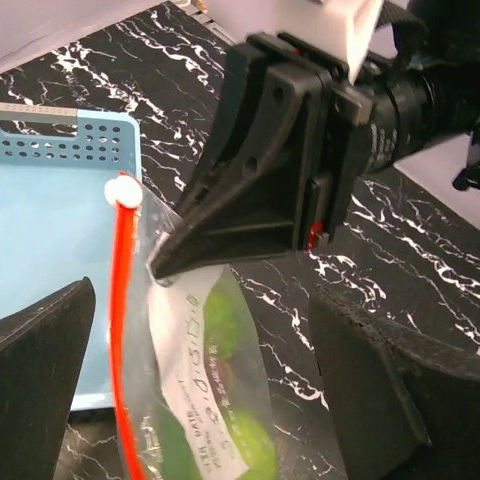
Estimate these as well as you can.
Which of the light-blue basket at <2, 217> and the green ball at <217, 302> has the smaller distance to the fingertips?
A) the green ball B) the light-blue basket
A)

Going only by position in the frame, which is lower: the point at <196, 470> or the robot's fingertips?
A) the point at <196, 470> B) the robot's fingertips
A)

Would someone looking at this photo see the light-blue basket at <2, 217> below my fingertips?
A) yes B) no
B)

